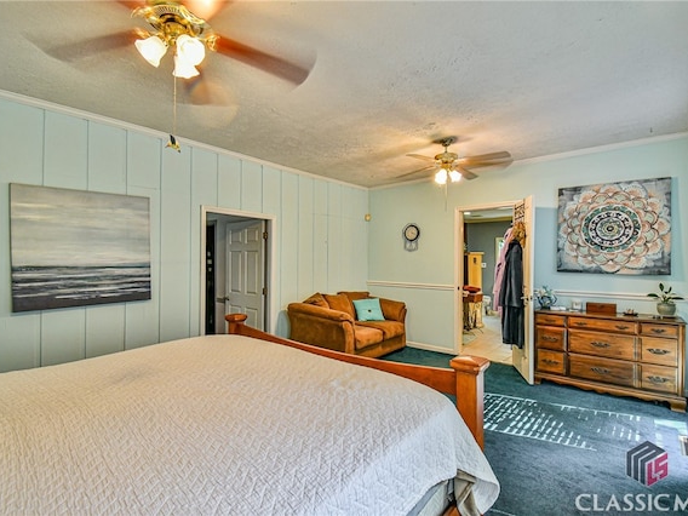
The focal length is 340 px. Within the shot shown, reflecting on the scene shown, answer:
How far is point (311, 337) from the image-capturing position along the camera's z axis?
413 cm

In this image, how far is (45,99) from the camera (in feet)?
8.12

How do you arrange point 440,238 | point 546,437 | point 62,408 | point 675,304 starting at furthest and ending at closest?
point 440,238 → point 675,304 → point 546,437 → point 62,408

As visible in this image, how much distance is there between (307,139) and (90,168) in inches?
73.3

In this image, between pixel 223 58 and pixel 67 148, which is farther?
pixel 67 148

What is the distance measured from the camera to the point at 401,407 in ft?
4.49

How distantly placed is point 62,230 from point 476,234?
8754mm

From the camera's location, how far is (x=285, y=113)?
2.71m

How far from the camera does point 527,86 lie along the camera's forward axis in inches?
90.8

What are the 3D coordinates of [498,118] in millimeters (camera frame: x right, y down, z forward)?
(1264, -1149, 2821)

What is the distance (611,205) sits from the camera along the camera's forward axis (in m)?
3.64

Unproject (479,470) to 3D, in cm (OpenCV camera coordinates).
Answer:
(56, 89, 144)

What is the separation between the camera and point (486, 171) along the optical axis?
175 inches

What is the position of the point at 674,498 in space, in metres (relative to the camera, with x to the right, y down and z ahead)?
(1.85, 1.35, 1.95)

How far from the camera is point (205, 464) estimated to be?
97 cm

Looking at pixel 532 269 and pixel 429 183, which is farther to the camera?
pixel 429 183

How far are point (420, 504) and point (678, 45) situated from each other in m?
2.65

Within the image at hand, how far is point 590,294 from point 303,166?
142 inches

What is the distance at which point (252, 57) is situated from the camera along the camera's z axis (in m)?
1.94

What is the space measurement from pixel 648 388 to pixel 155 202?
191 inches

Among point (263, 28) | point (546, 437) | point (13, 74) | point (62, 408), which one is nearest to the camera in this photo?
point (62, 408)

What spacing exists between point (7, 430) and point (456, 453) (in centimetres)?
164

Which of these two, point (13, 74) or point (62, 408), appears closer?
point (62, 408)
